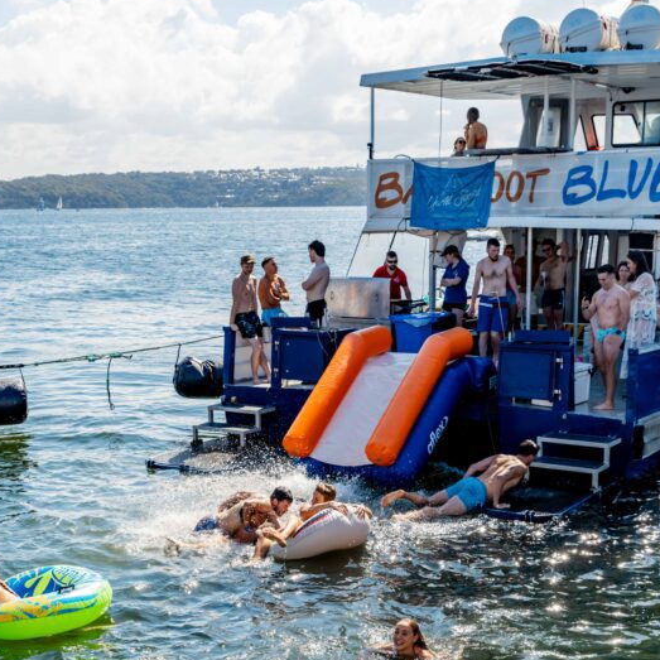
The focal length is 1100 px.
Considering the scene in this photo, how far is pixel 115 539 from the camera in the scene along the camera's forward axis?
14.4 meters

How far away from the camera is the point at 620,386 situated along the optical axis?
17.0 metres

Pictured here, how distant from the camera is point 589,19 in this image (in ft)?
60.6

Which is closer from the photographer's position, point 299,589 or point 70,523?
point 299,589

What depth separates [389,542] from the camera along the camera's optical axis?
44.9 ft

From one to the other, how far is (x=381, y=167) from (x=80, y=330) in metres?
24.8

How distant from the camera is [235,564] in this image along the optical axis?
13155mm

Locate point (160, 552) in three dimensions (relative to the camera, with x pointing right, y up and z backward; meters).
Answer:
(-2.11, -2.77, -13.64)

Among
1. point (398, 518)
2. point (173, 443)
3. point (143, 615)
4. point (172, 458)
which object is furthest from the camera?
point (173, 443)

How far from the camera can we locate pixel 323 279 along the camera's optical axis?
18.2 m

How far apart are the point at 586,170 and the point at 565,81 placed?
8.27 ft

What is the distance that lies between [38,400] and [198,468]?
11.2 m

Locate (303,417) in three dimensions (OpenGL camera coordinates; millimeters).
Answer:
(-386, -1269, -15980)

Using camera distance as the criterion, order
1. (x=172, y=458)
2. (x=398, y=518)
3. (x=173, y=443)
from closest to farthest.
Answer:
1. (x=398, y=518)
2. (x=172, y=458)
3. (x=173, y=443)

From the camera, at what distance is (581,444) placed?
14.8m

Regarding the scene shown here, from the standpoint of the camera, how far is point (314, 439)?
1586 cm

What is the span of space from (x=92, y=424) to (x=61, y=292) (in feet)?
119

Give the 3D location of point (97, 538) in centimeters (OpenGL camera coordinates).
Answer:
(-309, -277, -1458)

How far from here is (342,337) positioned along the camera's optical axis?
57.2 feet

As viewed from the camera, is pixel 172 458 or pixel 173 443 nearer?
pixel 172 458

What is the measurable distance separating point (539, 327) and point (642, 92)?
15.4 ft

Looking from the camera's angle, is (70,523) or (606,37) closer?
(70,523)

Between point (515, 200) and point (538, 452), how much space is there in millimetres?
4912
